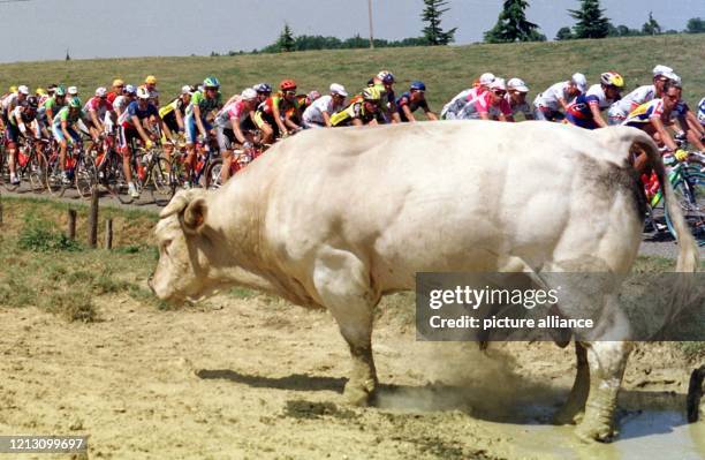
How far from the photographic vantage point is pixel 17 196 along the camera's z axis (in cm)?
2373

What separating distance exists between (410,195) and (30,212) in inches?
599

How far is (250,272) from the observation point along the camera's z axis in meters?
9.84

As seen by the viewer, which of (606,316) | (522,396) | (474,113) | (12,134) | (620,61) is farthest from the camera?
(620,61)

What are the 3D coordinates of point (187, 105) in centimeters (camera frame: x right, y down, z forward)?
(-346, -260, 2275)

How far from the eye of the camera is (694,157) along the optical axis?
15.0 meters

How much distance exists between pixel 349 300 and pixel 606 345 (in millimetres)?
2132

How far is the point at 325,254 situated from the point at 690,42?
135 ft

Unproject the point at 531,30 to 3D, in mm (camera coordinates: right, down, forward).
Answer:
(11739, -13060, 71250)

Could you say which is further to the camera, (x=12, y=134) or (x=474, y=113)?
(x=12, y=134)

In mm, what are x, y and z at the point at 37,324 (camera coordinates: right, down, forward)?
(-3523, 1056, 12156)

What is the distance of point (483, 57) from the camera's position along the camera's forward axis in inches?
2068

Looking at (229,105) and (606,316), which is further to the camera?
(229,105)

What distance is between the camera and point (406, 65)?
53.5 metres

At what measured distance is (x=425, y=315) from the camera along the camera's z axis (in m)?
10.0

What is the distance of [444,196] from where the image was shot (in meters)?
8.03

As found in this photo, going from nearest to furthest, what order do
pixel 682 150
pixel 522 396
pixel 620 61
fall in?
pixel 522 396
pixel 682 150
pixel 620 61

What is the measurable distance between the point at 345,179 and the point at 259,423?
202 centimetres

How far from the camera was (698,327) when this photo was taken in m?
10.5

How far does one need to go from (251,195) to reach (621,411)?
12.0 feet

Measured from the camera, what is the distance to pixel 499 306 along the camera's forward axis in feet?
28.7

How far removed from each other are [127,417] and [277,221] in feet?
6.56

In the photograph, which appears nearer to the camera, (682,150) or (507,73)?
(682,150)
